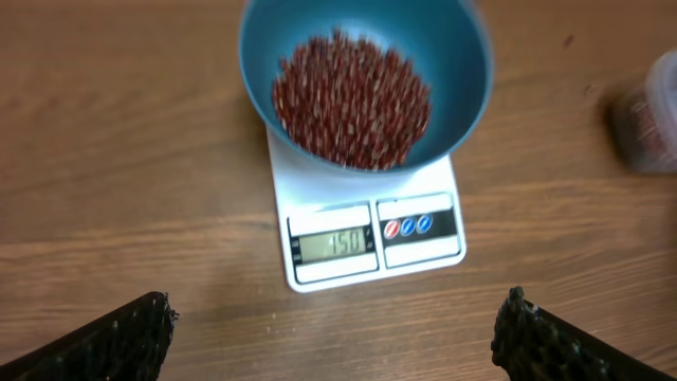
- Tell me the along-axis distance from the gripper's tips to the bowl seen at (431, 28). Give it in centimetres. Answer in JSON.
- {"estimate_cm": 23.0}
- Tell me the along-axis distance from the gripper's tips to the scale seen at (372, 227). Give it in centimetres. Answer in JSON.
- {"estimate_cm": 17.2}
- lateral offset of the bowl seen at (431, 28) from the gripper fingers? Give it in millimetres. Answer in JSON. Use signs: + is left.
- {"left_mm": -72}
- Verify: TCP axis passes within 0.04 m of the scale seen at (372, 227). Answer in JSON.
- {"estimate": false}
